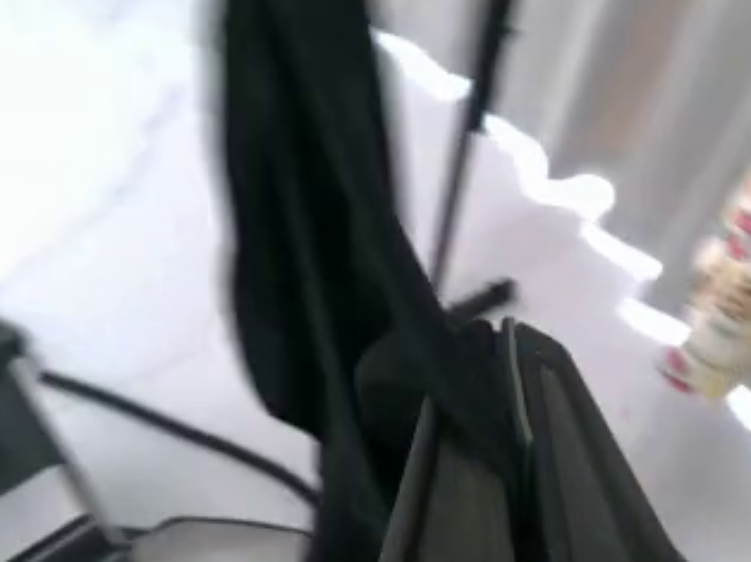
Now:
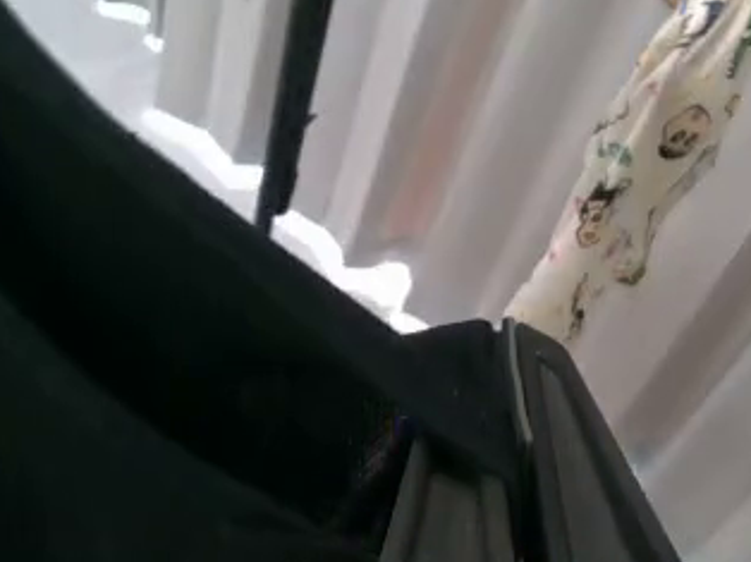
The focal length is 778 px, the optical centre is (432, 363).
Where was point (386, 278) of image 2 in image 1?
[589, 192]
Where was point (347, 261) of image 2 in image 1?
[551, 174]
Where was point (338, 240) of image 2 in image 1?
[545, 152]
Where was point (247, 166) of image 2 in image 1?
[457, 77]
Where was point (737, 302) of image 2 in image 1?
out of view
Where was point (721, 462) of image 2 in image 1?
out of view
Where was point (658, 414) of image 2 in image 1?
out of view
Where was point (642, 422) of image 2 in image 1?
out of view
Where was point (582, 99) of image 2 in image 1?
out of view
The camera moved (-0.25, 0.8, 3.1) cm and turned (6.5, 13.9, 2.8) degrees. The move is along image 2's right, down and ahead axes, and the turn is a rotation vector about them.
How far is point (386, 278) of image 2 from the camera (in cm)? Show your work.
Match in image 1: (589, 192)
Lens distortion: small
Without the rotation = (589, 192) rotated by (-6.5, -13.9, -2.8) degrees = (391, 283)
Shift in x = 391 − 386 = 5 px, too small to triangulate
Depth by eye ≈ 162.4 cm
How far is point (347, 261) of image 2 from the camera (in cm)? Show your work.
Match in image 1: (551, 174)
Lens distortion: small
Without the rotation = (551, 174) rotated by (-6.5, -13.9, -2.8) degrees = (354, 266)
Shift in x = 354 − 347 = 7 px, too small to triangulate
Depth by eye ≈ 162.4 cm
